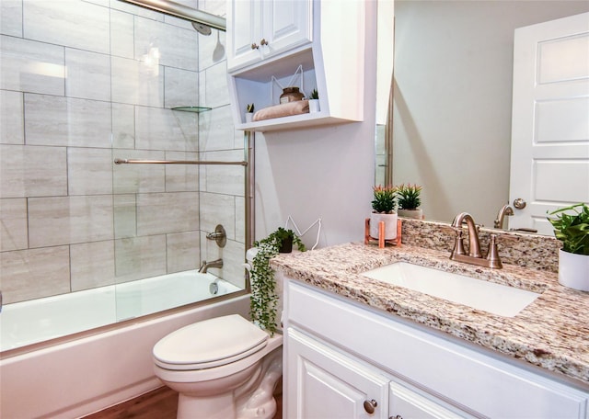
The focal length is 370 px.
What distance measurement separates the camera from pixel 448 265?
47.8 inches

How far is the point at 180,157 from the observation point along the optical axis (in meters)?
2.58

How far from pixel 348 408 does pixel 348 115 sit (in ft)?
3.60

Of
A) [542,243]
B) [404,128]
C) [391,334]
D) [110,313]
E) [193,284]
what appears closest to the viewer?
[391,334]

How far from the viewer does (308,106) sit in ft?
5.27

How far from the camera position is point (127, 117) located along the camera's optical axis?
2.32 metres

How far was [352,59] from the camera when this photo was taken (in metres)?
1.57

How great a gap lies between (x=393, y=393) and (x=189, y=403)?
971 mm

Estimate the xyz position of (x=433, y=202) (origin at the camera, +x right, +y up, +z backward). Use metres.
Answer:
(0.54, 0.03, -1.43)

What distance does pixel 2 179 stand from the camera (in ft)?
6.94

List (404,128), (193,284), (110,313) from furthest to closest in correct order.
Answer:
(193,284) → (110,313) → (404,128)

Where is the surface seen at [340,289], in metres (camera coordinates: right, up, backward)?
(0.13, -0.22, -1.02)

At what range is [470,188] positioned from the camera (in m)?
1.32

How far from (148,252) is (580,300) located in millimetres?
2231

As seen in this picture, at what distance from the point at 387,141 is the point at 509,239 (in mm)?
600

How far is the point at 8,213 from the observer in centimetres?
215

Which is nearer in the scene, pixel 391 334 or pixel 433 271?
pixel 391 334

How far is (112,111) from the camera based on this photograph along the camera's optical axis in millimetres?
2301

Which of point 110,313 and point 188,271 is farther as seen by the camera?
point 188,271

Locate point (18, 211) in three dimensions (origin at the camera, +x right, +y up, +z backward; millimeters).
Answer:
(-1610, -13, -2178)

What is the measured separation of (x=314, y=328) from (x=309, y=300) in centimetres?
9

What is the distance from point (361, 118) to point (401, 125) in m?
0.18

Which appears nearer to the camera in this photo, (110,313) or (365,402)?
(365,402)
